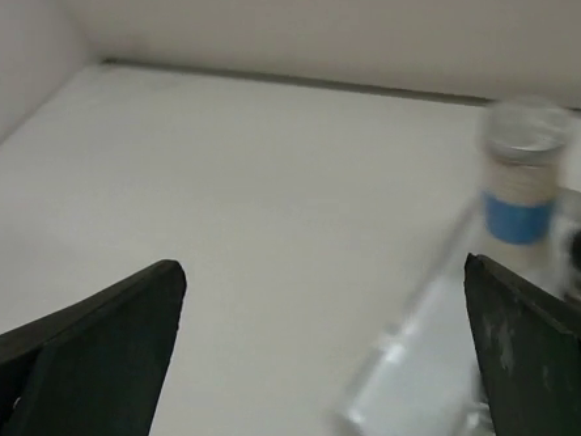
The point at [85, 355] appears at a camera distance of 9.8 centimetres.
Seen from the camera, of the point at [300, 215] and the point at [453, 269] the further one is the point at [300, 215].
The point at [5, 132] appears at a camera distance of 80.4 centimetres.
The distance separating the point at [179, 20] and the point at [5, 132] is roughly 32.2 centimetres.
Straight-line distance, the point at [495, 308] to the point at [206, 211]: 47.7 centimetres.
